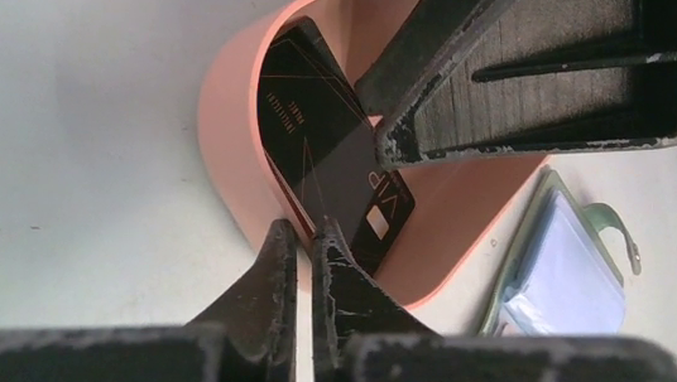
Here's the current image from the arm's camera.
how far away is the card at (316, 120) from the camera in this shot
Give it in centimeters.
Close to 18.6 cm.
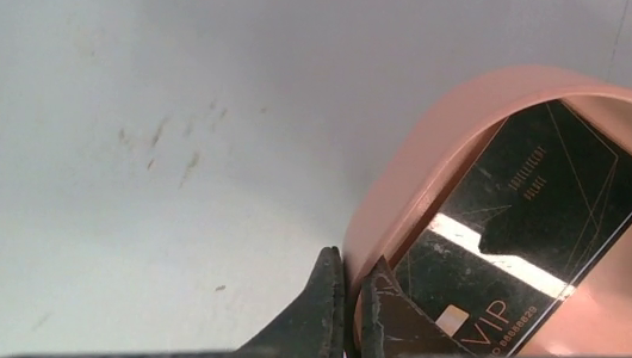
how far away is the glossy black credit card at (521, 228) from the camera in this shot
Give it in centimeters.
Close to 15.6 cm.
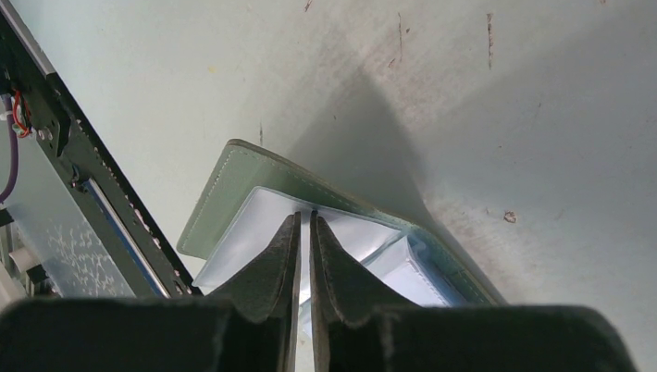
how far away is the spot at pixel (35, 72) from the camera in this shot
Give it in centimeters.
Close to 33.0 cm.
